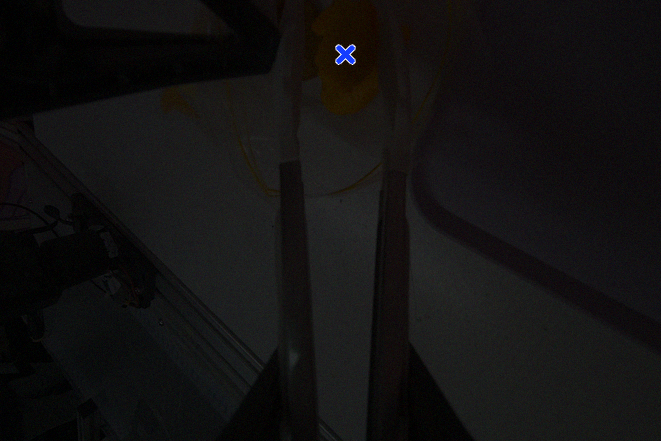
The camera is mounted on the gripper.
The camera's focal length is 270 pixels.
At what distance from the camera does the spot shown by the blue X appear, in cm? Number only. 15.4
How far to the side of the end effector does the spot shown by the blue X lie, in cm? left by 0.3
